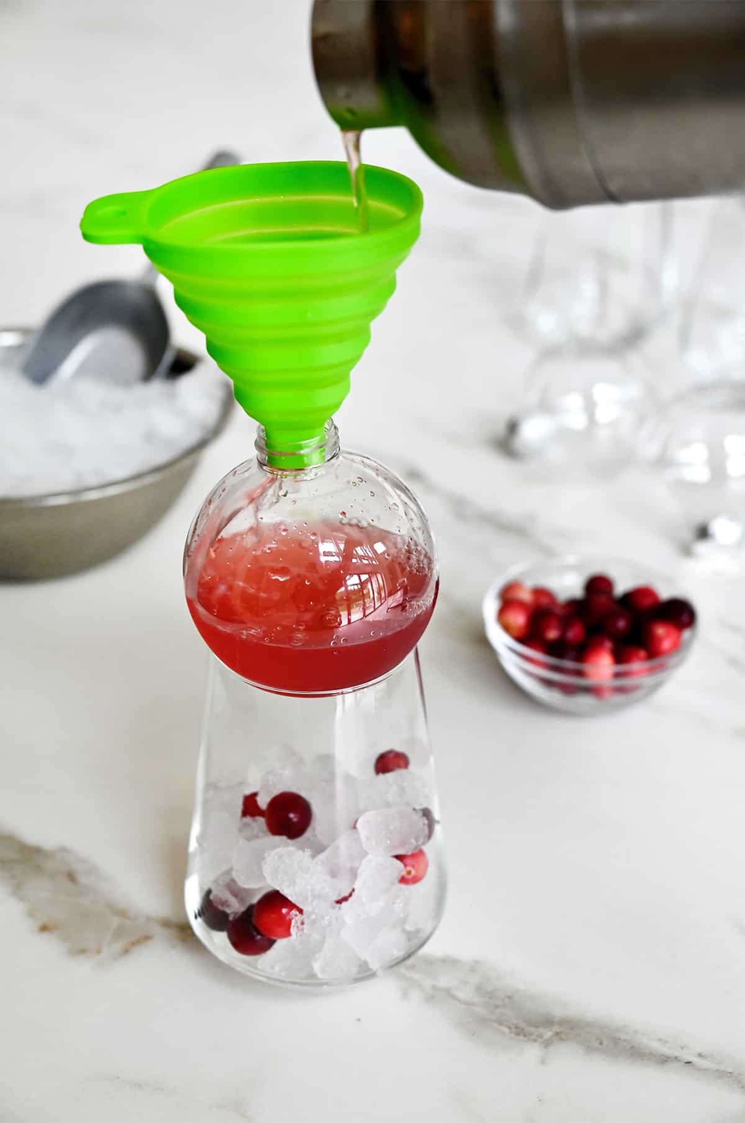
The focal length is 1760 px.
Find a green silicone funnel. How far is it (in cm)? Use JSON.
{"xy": [273, 277], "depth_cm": 49.3}
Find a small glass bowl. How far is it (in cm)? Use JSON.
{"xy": [567, 672], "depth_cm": 70.1}
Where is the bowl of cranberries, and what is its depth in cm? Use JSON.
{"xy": [586, 631], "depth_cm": 72.3}
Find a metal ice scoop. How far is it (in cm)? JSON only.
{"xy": [107, 329], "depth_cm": 83.5}
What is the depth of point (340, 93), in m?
0.494
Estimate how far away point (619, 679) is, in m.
0.695
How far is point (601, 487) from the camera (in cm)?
86.5
